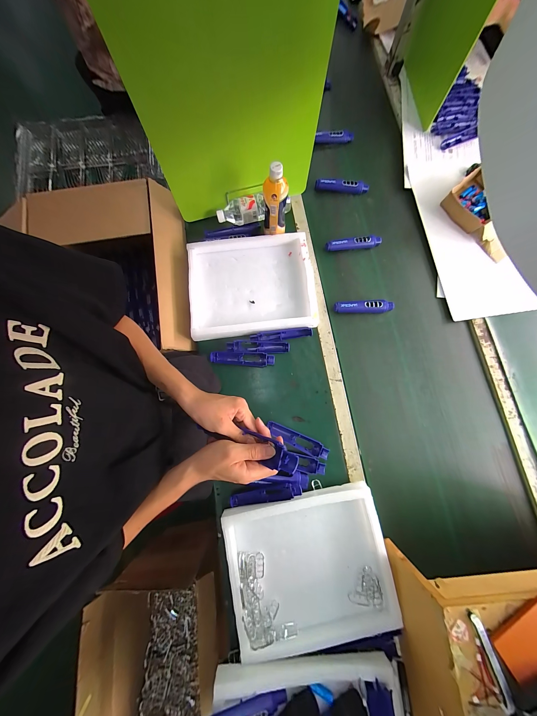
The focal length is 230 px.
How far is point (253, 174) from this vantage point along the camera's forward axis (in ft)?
2.018

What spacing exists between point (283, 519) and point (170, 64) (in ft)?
2.789

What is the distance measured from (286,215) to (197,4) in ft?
1.767

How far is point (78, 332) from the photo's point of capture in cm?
27.4

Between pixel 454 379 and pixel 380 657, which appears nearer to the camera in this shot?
pixel 380 657

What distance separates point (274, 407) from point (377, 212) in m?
0.694

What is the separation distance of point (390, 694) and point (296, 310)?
0.794 m

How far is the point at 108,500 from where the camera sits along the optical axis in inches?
11.20

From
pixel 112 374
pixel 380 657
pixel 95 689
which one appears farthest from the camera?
pixel 95 689

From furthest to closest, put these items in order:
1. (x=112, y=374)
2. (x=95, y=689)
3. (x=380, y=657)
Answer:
1. (x=95, y=689)
2. (x=380, y=657)
3. (x=112, y=374)

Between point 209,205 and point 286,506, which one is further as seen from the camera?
point 209,205

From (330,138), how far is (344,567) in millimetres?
1237

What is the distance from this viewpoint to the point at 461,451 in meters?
0.603

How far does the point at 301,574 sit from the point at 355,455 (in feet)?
0.972

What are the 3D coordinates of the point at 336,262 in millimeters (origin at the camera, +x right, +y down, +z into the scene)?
(211, -296, 719)

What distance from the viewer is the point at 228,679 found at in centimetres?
45.6

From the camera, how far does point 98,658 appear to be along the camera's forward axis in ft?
2.035

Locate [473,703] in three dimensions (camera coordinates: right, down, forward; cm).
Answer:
(30.4, 51.2, 34.6)

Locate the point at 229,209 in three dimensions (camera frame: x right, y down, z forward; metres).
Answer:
(-0.121, -0.454, 0.713)

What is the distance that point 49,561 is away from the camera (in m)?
0.212

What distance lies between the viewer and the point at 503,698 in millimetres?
349

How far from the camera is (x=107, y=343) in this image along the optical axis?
0.981ft

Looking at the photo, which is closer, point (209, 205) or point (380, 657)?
point (380, 657)
